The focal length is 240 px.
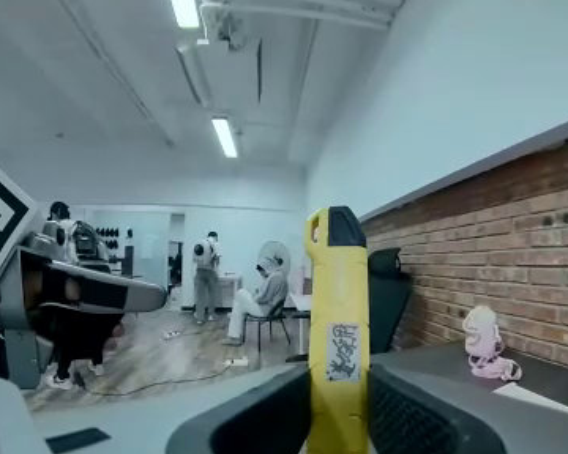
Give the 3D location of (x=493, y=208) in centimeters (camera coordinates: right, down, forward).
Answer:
(76.6, -8.7, 67.1)

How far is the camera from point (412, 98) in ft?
3.537

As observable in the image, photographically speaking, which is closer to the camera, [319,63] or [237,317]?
[319,63]

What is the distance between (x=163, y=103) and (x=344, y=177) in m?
2.686

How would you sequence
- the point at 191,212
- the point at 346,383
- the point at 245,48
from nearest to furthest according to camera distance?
the point at 346,383 → the point at 245,48 → the point at 191,212

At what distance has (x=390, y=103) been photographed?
133.3 centimetres

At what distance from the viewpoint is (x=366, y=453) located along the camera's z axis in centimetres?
7.7

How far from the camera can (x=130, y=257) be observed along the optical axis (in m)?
4.242

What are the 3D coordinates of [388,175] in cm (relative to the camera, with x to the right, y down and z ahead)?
(61.5, -32.1, 132.3)

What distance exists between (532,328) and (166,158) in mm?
5207

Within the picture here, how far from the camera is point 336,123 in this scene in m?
2.730

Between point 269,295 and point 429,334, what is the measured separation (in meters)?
2.019

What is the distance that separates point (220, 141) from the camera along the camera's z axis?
150.38 inches

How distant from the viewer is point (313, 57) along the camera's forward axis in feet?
7.313

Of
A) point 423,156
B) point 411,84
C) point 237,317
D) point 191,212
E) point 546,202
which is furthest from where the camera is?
point 191,212

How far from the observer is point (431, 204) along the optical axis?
107.5cm

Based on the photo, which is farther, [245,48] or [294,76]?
[294,76]

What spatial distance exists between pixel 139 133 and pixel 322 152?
3125mm

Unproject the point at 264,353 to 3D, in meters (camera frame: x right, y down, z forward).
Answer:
(-0.265, 1.395, 2.470)

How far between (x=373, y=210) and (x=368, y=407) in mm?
1566

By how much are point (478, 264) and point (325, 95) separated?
2.756 meters

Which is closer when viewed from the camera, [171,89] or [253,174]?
[171,89]

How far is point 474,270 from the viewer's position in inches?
29.18
